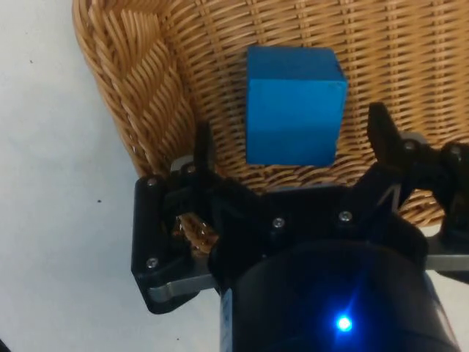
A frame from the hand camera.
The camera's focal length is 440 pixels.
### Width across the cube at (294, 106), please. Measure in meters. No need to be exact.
0.05

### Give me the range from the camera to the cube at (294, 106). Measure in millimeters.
228

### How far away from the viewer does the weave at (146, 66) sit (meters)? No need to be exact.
0.25

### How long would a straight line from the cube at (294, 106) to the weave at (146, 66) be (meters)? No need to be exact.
0.08

